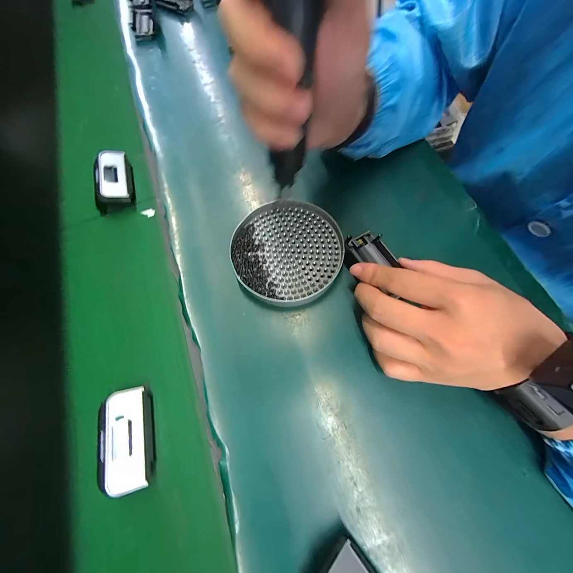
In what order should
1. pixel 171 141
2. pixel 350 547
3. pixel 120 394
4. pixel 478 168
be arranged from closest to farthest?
pixel 350 547
pixel 120 394
pixel 478 168
pixel 171 141

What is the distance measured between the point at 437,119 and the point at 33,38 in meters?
1.126

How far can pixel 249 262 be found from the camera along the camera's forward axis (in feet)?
0.833

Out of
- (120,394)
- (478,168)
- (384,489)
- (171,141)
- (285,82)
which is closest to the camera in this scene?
(285,82)

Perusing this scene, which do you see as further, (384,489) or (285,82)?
(384,489)

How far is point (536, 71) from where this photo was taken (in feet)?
0.729

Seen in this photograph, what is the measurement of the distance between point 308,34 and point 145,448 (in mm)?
323

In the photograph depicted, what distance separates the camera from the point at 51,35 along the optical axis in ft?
2.355

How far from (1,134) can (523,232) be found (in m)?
1.215

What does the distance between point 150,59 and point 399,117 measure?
42.9cm

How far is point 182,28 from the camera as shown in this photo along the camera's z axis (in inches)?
17.36

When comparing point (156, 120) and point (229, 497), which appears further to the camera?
point (156, 120)

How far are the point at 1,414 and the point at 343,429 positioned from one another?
0.769 m

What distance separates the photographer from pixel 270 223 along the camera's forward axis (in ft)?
0.901

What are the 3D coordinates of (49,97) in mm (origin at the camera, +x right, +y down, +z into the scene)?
(-814, -650, 851)

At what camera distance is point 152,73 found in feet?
1.293

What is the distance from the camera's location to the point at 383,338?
19.4 cm

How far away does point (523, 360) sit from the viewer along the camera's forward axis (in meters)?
0.169

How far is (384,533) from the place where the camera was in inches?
7.37

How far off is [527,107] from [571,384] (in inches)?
9.95

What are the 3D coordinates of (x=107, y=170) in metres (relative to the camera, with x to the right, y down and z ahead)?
(-0.224, -0.145, 0.309)

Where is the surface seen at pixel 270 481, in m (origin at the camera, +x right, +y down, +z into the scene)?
(-0.013, 0.157, 0.200)

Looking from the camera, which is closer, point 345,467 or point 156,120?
point 345,467
